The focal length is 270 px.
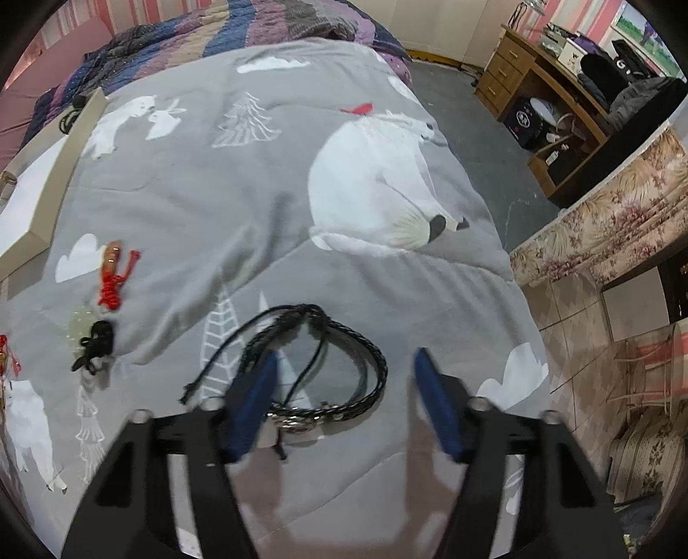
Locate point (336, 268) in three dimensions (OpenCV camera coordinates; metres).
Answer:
(-0.005, -0.007, 0.147)

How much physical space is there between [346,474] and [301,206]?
155 millimetres

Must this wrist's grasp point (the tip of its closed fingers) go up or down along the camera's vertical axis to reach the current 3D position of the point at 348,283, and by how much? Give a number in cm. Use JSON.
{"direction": "up", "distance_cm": 3.6}

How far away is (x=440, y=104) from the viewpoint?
1.42 m

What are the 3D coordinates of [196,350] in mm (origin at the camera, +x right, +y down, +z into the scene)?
(-80, 37, 124)

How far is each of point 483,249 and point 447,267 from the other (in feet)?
0.11

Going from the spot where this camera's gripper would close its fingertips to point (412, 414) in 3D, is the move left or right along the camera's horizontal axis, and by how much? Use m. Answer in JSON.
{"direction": "right", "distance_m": 0.035}

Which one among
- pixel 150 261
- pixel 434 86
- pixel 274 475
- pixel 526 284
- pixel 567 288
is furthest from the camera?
pixel 434 86

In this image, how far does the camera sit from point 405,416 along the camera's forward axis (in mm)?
124

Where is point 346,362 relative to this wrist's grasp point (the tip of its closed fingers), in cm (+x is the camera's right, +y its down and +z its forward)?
(0.0, 0.4, 0.1)

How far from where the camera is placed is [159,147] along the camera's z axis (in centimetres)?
16.0

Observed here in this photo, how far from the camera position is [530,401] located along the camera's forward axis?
0.427 feet

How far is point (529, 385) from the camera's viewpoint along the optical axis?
0.13 m

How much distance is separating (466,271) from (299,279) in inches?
3.97

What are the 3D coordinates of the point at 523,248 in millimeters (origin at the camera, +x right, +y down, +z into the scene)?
(694, -131, 856)

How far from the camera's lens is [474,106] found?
1500mm

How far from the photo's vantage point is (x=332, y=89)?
0.662 ft

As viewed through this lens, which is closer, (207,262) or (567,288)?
(207,262)

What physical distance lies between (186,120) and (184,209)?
105 mm

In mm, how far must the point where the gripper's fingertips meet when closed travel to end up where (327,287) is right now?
38

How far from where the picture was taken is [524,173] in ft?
4.29

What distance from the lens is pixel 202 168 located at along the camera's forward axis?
0.16 metres

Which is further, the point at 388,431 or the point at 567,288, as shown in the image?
the point at 567,288

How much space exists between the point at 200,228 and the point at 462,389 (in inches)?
6.34

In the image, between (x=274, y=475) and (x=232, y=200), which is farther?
(x=232, y=200)

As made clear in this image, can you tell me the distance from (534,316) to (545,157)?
1.14 metres

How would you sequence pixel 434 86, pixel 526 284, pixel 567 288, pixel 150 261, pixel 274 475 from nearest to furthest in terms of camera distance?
pixel 274 475
pixel 150 261
pixel 526 284
pixel 567 288
pixel 434 86
